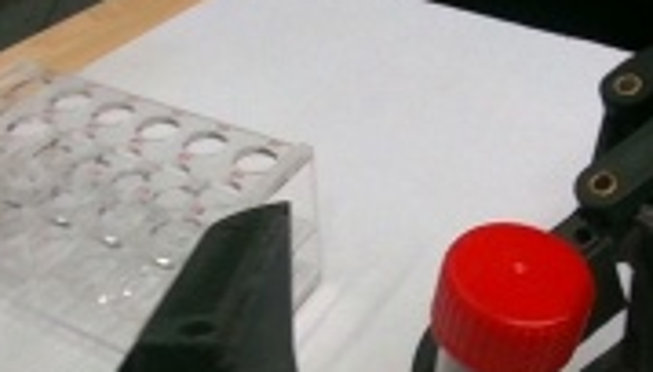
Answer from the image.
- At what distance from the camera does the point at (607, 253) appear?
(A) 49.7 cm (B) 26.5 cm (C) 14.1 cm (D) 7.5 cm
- (C) 14.1 cm
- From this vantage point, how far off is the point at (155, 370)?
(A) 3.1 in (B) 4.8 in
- (A) 3.1 in
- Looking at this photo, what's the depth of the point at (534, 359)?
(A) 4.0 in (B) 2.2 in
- (A) 4.0 in
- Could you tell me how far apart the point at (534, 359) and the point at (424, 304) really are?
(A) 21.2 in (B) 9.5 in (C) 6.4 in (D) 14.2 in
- (B) 9.5 in
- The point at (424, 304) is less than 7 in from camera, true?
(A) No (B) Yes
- (A) No
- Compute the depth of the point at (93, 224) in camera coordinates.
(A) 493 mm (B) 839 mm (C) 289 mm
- (C) 289 mm
